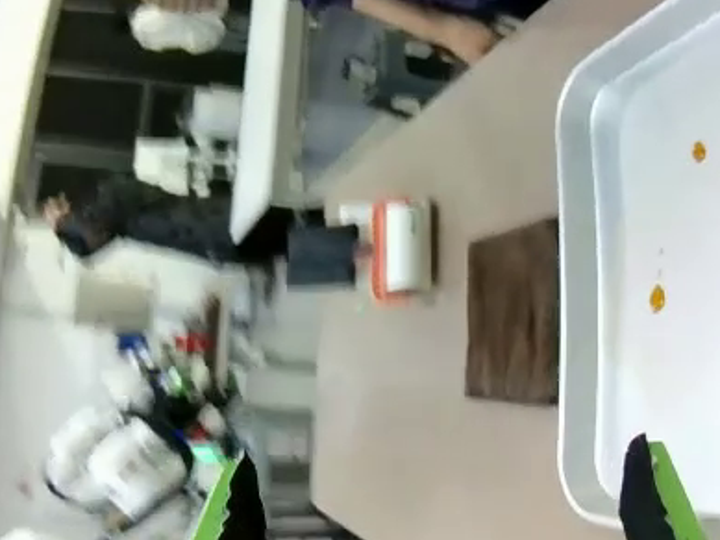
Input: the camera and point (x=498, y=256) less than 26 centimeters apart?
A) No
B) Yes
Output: A)
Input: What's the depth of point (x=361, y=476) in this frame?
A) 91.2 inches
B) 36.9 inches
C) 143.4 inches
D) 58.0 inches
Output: B)
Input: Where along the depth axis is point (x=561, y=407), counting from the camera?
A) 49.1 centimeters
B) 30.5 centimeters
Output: A)
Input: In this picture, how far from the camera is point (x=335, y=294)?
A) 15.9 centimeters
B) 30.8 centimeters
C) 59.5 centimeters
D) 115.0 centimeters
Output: D)
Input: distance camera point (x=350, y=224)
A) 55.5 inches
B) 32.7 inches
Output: B)
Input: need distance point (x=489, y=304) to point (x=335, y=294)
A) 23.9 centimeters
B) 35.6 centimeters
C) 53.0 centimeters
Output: C)
